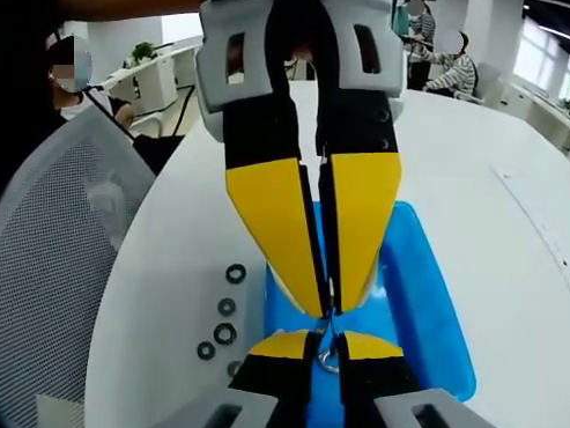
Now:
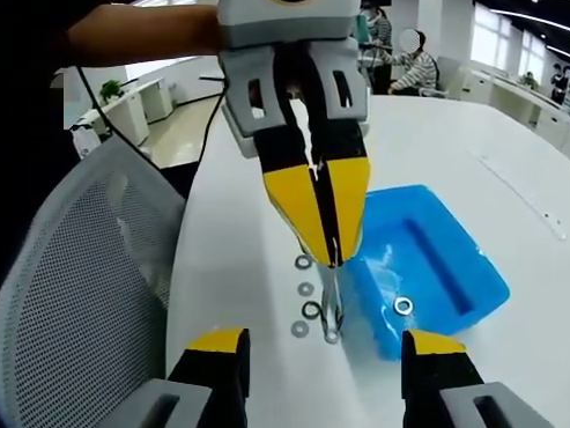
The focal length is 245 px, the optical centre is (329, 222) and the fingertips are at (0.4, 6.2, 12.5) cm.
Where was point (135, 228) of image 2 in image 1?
[100, 209]
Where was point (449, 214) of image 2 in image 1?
[430, 253]
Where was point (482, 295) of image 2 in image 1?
[445, 380]
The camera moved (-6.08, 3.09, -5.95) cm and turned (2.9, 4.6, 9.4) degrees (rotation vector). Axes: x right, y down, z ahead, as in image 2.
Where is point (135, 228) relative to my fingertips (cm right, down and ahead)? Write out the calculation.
Match in image 1: (100, 209)
Lens distortion: too large to triangulate
Depth by eye ≈ 23.2 cm
Right of the camera ≈ -23.8 cm
Down from the camera ≈ 0.7 cm
From the fingertips = (right, down, depth) - fingertips = (-23.8, 0.7, 23.2) - (0.4, 6.2, 12.5) = (-24.2, -5.5, 10.7) cm
Would closing now pinch that exact spot? no
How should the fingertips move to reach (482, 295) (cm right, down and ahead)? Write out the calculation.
Match in image 1: (445, 380)
Lens distortion: too large to triangulate
Depth by eye ≈ 19.4 cm
Right of the camera ≈ 14.7 cm
Down from the camera ≈ 7.0 cm
From the fingertips = (right, down, depth) - fingertips = (14.7, 7.0, 19.4) - (0.4, 6.2, 12.5) = (14.3, 0.8, 6.9) cm
Would closing now pinch that exact spot? no
